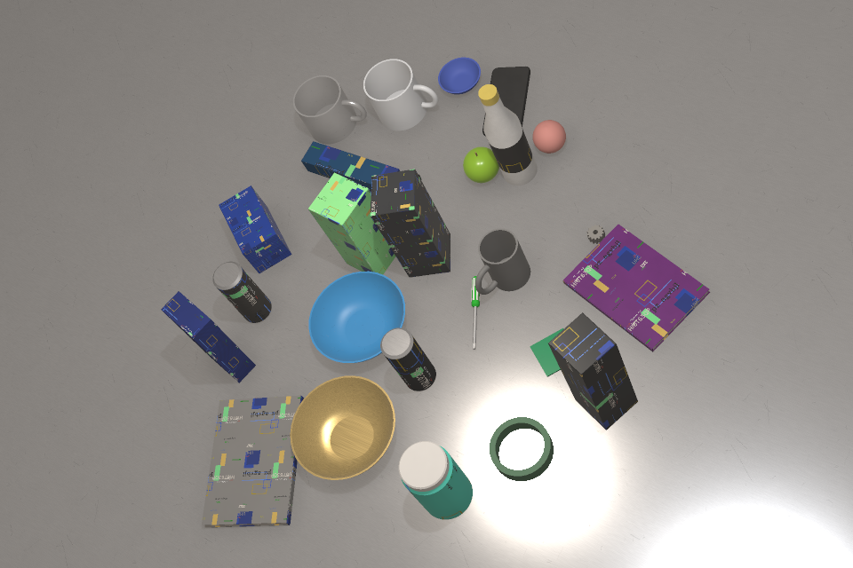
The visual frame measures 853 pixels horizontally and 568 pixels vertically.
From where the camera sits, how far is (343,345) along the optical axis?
2111 millimetres

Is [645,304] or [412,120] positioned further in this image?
[412,120]

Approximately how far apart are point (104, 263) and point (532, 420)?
0.902 metres

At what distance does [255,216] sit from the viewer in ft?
7.228

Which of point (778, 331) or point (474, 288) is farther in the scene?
point (474, 288)

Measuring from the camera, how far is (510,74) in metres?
2.274

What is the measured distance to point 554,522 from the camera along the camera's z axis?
6.140ft

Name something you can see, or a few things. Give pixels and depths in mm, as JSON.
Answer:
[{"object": "screwdriver", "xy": [475, 305], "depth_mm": 2068}, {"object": "jar", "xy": [435, 480], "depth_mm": 1803}]

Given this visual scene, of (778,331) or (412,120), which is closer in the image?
(778,331)

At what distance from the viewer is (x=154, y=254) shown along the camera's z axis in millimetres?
2327

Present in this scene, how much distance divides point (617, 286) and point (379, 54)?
0.702 metres

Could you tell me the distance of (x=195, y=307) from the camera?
201.7cm

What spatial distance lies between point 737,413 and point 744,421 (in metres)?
0.015

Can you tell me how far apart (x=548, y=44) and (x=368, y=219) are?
0.513 meters

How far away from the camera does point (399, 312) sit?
209.1 centimetres

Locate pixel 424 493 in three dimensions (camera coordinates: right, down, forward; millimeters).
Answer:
(-3, 300, 1818)

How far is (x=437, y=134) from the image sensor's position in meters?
2.268

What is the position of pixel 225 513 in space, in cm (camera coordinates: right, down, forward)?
(-32.1, 36.6, 202.0)
